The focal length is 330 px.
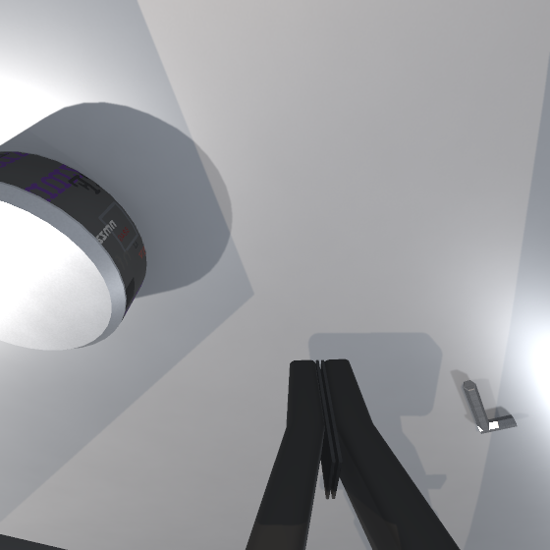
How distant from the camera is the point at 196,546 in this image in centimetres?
44.3

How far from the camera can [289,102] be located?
0.397 feet

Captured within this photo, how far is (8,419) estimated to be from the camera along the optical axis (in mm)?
262

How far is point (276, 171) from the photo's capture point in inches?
5.36

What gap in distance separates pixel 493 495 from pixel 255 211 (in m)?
0.36

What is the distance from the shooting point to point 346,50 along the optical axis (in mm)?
111

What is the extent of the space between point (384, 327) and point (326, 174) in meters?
0.10

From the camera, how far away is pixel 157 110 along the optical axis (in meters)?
0.12

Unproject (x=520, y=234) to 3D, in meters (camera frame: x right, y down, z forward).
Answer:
(0.110, -0.018, 0.150)

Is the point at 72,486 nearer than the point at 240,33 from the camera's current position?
No

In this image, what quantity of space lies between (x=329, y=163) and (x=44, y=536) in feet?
1.94

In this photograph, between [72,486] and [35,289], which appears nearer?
[35,289]

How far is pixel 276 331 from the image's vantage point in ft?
0.63

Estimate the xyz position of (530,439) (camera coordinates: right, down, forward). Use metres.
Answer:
(0.195, 0.125, 0.255)

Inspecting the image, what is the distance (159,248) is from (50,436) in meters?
0.23

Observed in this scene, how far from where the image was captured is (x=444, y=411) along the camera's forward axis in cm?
23.5

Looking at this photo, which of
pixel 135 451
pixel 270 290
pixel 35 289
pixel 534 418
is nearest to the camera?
pixel 35 289
